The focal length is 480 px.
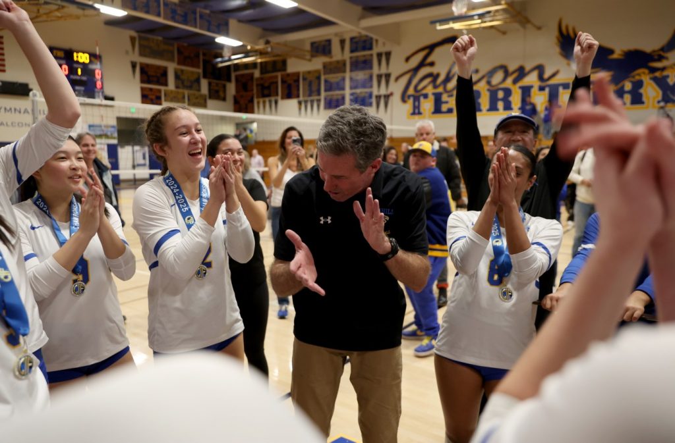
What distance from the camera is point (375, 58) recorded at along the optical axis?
1836 centimetres

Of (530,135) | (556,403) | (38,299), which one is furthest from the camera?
(530,135)

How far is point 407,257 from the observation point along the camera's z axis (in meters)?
2.07

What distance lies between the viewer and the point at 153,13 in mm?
13469

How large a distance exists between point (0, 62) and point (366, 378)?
14.4m

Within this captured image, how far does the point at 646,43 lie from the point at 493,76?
4.29 m

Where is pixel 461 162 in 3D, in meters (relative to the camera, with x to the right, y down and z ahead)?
(0.69, -0.33, 2.67)

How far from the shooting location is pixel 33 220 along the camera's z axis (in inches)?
86.2

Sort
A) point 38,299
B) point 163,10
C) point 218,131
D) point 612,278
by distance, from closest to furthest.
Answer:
point 612,278 < point 38,299 < point 163,10 < point 218,131

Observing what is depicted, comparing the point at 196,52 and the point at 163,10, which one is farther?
the point at 196,52

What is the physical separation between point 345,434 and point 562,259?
6389 mm

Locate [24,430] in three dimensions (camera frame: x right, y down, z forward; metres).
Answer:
(-0.33, 0.22, 0.50)

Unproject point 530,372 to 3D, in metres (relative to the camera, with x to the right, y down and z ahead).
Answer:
(0.28, 0.22, 0.69)

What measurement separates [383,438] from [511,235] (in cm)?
107

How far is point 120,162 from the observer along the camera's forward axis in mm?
16438

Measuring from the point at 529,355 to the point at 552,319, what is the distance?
64mm

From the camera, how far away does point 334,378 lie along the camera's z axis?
2248mm

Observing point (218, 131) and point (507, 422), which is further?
point (218, 131)

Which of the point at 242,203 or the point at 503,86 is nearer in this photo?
the point at 242,203

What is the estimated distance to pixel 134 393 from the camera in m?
0.53

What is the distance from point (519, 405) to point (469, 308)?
1.67 metres

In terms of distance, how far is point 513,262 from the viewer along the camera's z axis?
6.88 feet

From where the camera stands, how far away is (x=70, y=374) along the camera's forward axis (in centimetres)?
216
